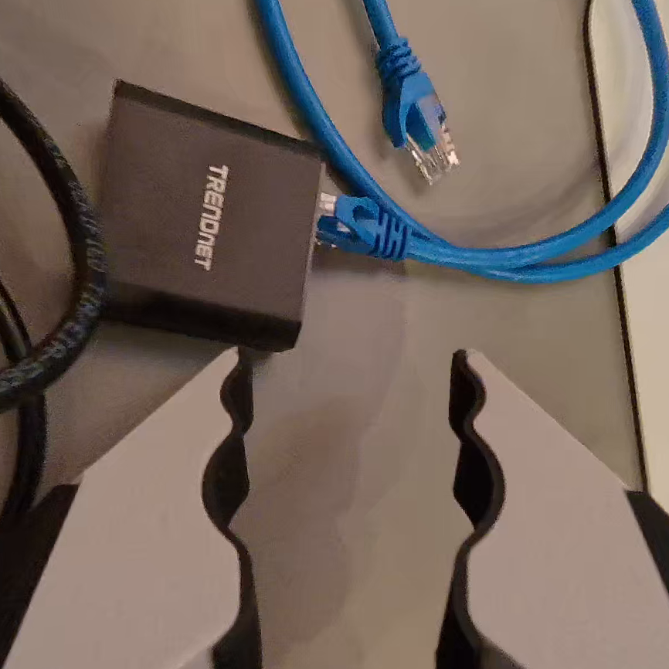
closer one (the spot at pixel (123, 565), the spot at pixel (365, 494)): the spot at pixel (123, 565)
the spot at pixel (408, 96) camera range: 18.6 cm
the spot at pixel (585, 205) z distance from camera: 22.0 cm
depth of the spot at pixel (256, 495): 16.6 cm
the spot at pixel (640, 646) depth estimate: 6.5 cm
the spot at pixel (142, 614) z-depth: 7.0 cm
